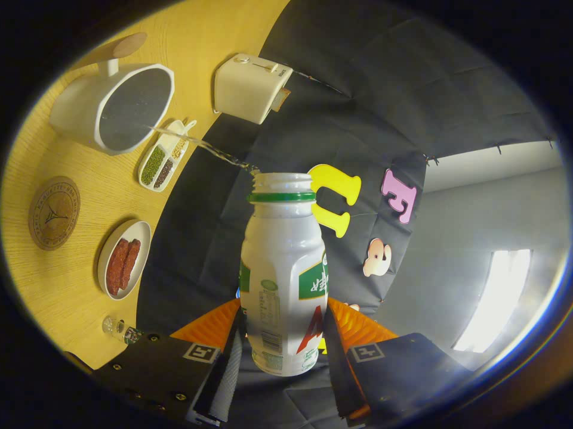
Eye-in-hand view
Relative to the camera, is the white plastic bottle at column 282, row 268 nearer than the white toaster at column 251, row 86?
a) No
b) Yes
b)
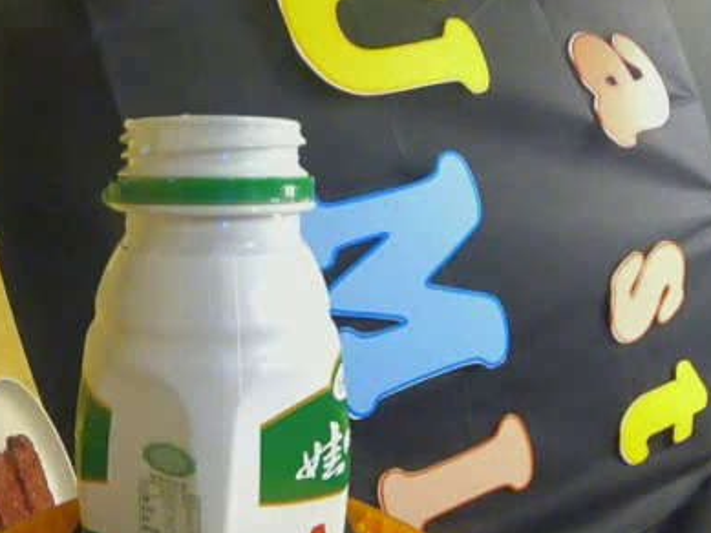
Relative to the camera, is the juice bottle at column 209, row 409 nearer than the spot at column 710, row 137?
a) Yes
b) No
a)
